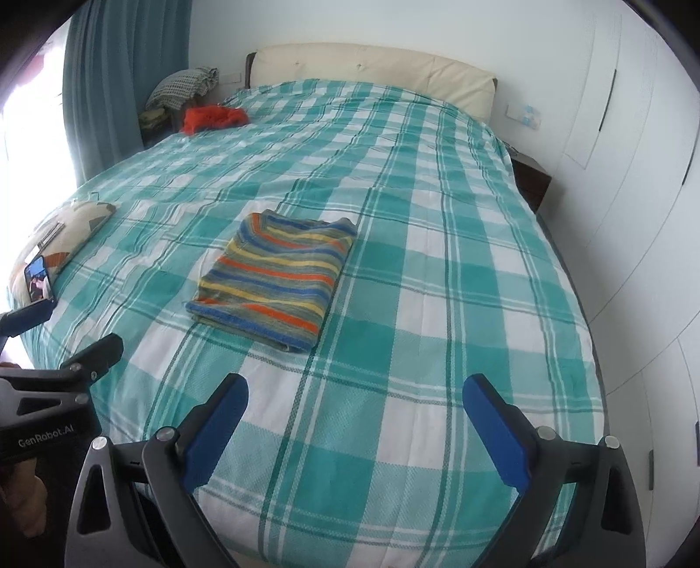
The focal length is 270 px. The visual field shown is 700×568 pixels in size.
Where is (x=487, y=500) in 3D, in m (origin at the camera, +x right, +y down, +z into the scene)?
(0.154, 0.228, 0.212)

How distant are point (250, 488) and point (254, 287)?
27.0cm

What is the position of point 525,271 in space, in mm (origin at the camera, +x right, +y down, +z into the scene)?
(347, -58, 456)

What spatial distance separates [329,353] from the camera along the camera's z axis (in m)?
0.33

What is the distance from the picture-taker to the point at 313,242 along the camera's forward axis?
456 millimetres

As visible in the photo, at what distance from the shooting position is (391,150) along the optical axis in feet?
2.90

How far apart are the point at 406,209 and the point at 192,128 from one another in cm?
125.5

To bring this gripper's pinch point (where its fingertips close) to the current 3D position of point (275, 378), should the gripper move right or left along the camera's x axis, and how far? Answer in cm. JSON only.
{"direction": "left", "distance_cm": 9.0}

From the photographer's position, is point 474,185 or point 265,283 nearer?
point 265,283

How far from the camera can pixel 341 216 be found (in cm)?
51.4

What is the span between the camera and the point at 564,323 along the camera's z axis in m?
0.38

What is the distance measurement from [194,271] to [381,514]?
0.44m

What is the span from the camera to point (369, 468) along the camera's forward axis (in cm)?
23.8

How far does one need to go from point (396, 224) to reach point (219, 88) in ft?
7.41

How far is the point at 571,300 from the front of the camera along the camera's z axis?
0.42 meters

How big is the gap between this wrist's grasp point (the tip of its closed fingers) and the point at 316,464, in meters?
0.17

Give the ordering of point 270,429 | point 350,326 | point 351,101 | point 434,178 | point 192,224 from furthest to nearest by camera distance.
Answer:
1. point 351,101
2. point 434,178
3. point 192,224
4. point 350,326
5. point 270,429

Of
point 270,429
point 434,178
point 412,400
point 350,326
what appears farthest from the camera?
point 434,178

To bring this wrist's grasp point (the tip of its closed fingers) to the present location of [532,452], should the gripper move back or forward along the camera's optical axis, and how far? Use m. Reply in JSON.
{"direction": "back", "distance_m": 0.073}

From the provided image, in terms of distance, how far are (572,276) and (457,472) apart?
1.50m

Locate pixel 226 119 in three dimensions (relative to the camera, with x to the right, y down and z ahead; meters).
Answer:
(-0.657, -0.948, 1.052)

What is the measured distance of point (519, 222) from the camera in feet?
1.90

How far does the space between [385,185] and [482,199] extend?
28.2 centimetres

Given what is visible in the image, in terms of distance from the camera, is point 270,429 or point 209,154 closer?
point 270,429

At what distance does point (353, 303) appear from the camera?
1.246 ft

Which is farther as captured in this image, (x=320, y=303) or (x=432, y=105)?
(x=432, y=105)

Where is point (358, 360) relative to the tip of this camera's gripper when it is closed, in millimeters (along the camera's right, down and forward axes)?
(7, 38, 193)
